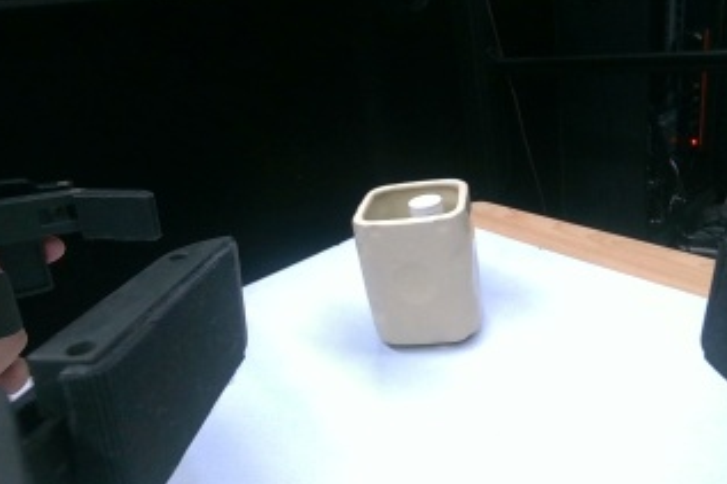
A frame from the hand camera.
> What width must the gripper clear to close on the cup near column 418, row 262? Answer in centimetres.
~8 cm
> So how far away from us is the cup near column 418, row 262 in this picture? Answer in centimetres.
~35 cm
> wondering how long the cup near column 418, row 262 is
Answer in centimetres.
~13 cm
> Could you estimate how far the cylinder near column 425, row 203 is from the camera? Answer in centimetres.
~39 cm
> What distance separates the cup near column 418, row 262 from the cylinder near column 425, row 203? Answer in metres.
~0.06 m
